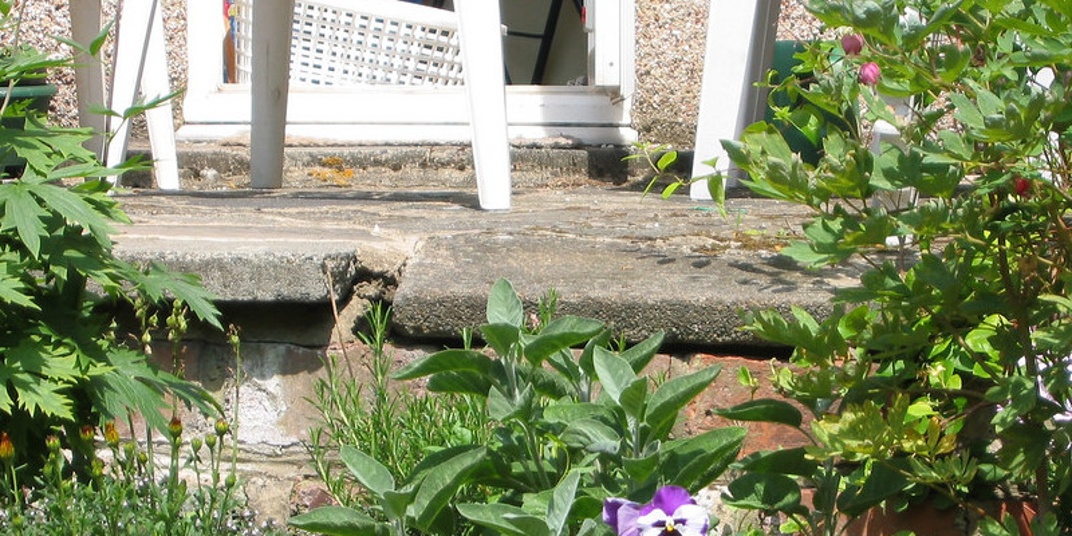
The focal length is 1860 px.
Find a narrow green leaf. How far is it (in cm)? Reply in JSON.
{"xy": [445, 363], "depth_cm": 150.5}
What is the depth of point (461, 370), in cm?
152.6
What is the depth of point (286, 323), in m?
1.868
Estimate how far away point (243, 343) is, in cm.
187.3
